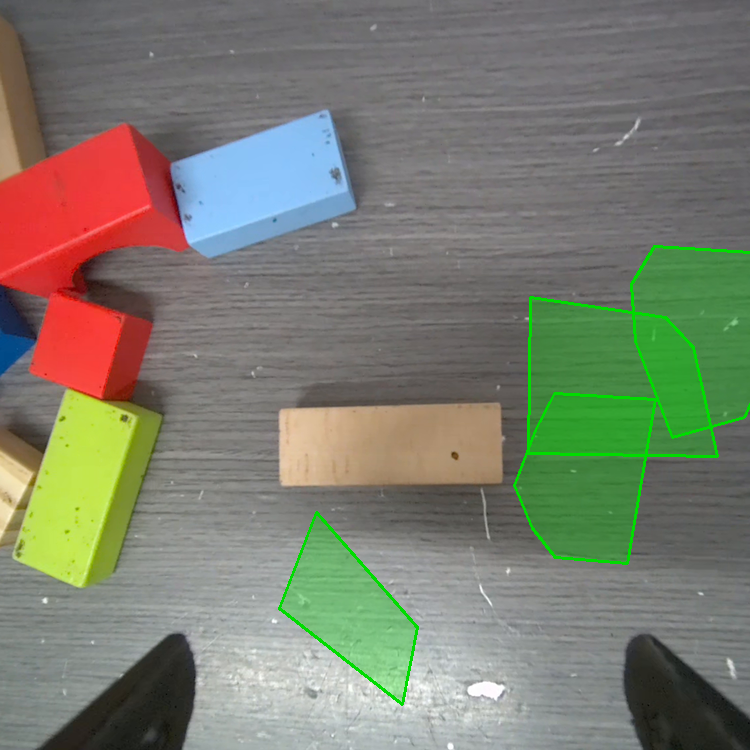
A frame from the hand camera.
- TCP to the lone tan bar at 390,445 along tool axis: 6.2 centimetres.
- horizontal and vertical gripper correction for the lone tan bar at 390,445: Left: 0.8 centimetres, up: 0.9 centimetres.
